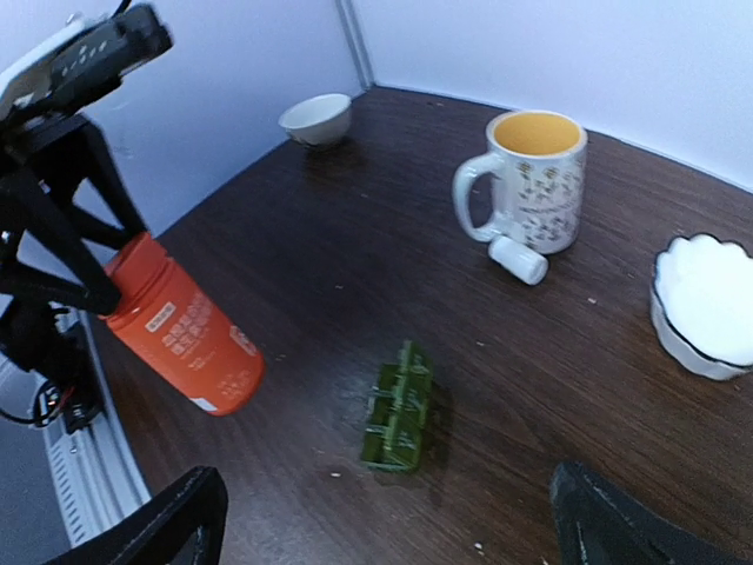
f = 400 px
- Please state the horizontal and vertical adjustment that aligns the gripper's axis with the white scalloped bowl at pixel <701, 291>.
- Right 295 millimeters and down 39 millimeters
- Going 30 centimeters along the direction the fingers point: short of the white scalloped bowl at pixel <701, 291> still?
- Nope
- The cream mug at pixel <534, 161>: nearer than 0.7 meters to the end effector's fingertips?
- Yep
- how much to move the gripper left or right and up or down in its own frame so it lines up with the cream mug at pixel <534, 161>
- Right 120 millimeters and up 55 millimeters
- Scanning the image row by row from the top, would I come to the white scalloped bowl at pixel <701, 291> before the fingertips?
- Yep
